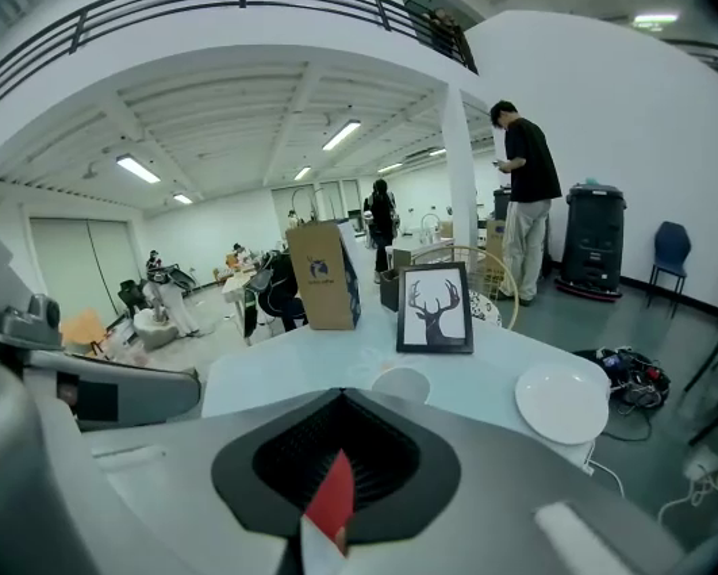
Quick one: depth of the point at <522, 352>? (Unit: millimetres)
318 millimetres

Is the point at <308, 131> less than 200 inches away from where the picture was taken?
yes

